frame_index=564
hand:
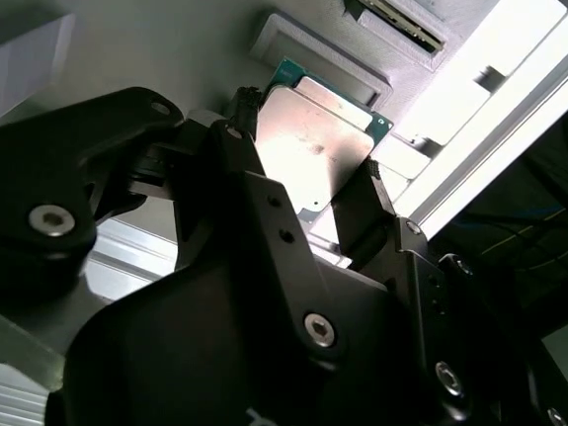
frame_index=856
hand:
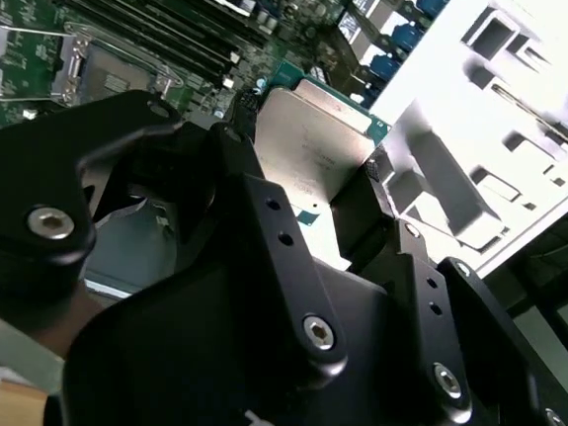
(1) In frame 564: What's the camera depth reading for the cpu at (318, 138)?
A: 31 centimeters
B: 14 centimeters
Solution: B
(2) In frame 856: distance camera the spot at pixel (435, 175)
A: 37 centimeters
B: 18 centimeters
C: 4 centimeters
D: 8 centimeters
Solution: A
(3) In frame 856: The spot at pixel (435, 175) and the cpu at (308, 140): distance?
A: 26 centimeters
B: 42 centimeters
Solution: A
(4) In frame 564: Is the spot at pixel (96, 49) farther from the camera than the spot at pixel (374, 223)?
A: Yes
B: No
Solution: A
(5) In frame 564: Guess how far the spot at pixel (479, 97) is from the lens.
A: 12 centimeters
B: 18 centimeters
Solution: B
